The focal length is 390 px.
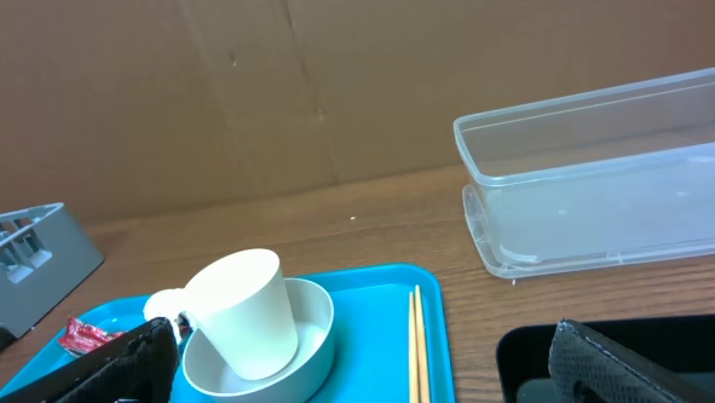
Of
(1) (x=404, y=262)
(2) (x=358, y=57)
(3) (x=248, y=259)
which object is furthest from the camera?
(2) (x=358, y=57)

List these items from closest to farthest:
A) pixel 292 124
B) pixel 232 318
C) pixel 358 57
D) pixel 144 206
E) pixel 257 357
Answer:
pixel 232 318
pixel 257 357
pixel 358 57
pixel 292 124
pixel 144 206

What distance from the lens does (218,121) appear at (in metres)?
0.629

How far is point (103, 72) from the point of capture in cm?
61.1

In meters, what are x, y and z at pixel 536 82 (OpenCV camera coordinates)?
(0.253, -0.168, 0.548)

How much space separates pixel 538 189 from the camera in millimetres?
320

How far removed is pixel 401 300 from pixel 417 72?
1.106 feet

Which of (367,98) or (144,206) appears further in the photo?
(144,206)

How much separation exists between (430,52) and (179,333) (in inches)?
18.18

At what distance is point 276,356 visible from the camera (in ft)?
1.026

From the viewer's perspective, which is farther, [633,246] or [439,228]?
[439,228]

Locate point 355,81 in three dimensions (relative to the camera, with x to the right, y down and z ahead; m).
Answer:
(-0.003, -0.176, 0.573)

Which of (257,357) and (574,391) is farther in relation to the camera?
(257,357)

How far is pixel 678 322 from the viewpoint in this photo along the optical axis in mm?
231

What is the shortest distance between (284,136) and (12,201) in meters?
0.587

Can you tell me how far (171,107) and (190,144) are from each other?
6.6cm

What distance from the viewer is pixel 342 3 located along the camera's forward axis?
0.524 metres

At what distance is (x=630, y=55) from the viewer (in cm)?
51.7

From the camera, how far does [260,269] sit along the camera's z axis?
0.311m

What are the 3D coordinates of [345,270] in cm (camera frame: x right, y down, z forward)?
(-1.2, 7.1, 40.6)

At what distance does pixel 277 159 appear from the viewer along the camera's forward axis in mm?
649

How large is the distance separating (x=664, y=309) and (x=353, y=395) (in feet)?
0.813

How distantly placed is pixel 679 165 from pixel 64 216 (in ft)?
2.335
